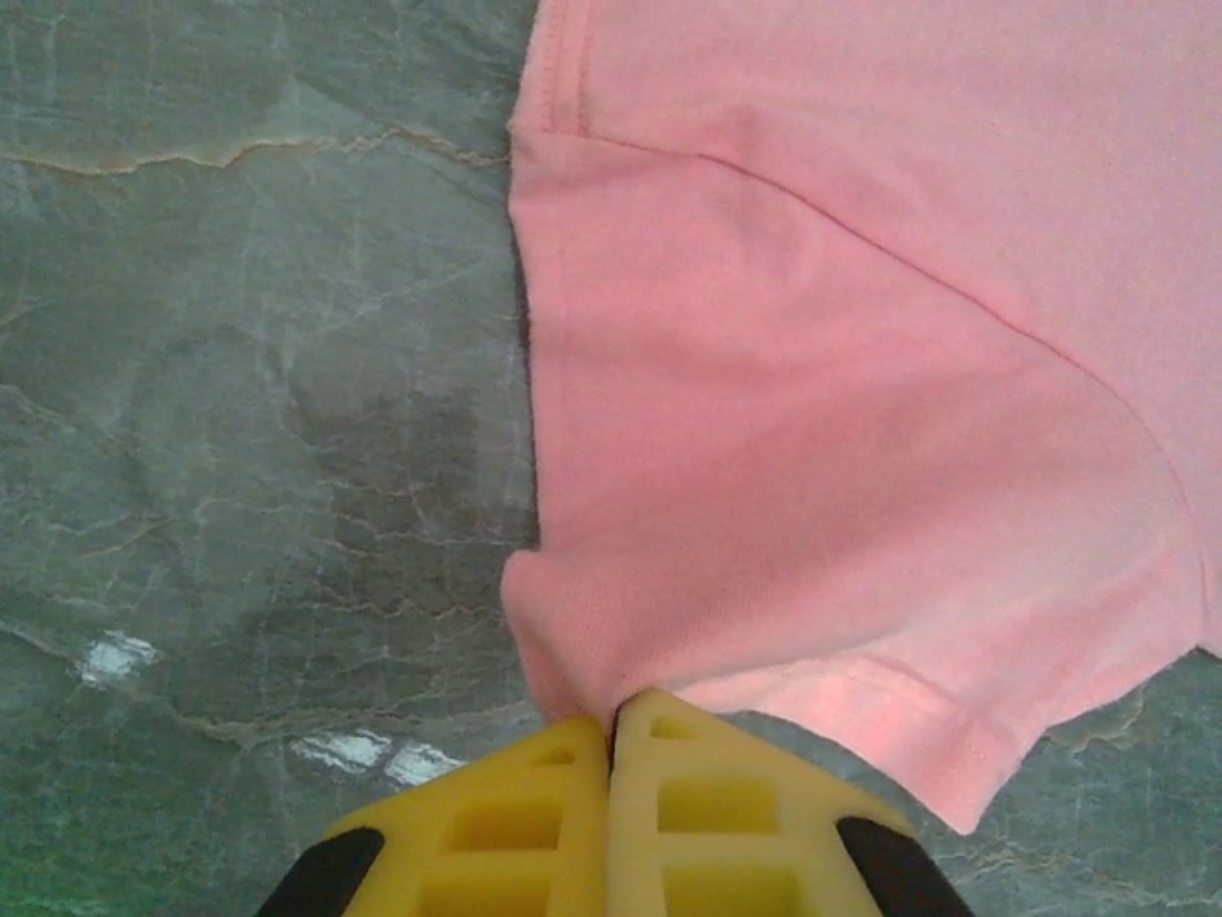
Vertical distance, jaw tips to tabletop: 65 millimetres
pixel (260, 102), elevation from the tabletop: 0 millimetres
